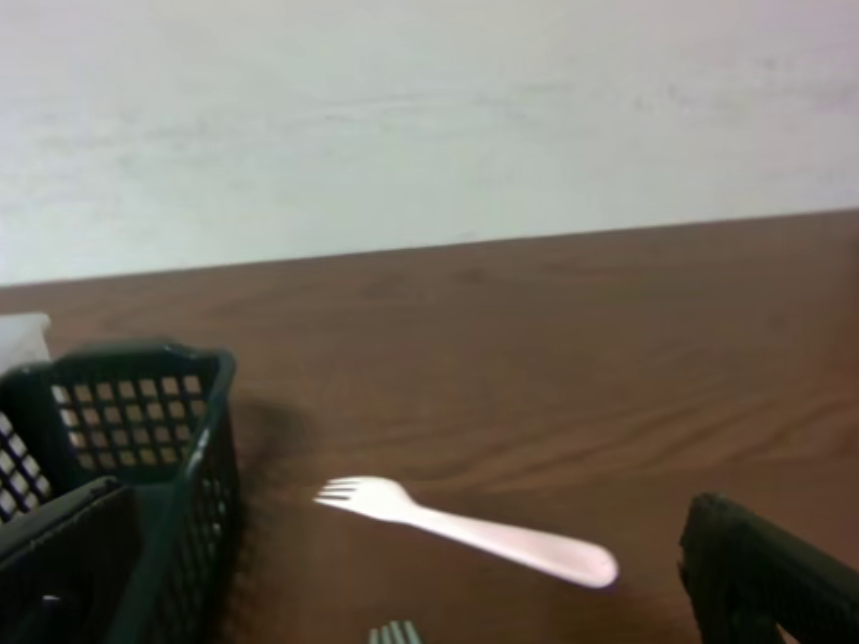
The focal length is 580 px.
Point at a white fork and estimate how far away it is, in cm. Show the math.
Location: (564, 557)
Edge pixels: (327, 483), (616, 573)
Apparent size = √((616 - 327)² + (573 - 483)²) = 303 px
Physical size ≈ 15.9 cm
Distance from the camera = focal length · physical size / apparent size = 580 · 15.9 / 303 = 30.4 cm
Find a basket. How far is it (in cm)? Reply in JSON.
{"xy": [111, 412], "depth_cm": 32.7}
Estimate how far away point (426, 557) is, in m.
0.29
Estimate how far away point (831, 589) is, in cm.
6.5
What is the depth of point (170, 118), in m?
0.53
